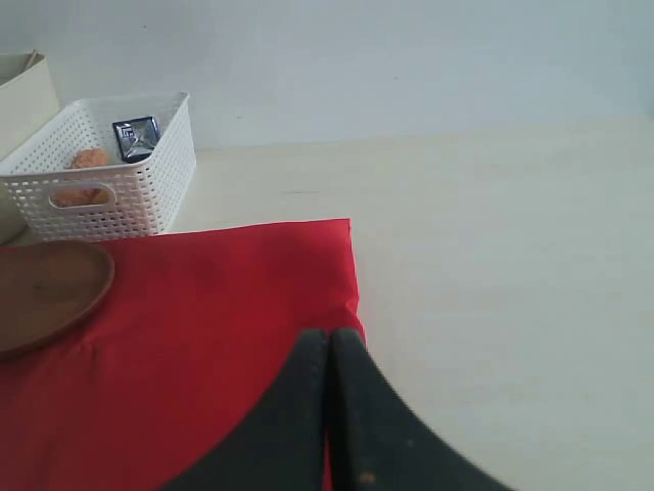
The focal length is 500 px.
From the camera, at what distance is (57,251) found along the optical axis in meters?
0.472

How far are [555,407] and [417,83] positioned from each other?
447 millimetres

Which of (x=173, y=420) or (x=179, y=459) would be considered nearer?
(x=179, y=459)

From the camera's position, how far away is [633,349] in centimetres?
34.7

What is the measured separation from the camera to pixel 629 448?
288 millimetres

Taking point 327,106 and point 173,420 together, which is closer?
point 173,420

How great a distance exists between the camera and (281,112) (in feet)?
2.194

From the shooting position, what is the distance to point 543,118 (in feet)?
2.218

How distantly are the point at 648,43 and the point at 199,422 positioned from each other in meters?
0.662

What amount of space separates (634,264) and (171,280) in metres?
0.387

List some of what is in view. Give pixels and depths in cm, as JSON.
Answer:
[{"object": "pale table", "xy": [511, 287], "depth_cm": 40.8}]

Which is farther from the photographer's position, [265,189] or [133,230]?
[265,189]

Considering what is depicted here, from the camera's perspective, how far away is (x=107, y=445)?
302 millimetres

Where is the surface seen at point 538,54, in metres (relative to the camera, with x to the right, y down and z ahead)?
(0.264, -0.211, 0.630)

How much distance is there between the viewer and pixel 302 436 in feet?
0.240

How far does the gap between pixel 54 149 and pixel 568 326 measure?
1.777ft

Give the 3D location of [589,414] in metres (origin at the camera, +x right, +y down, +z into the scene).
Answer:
(0.160, 0.115, 0.307)

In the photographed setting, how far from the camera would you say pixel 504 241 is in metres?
0.463
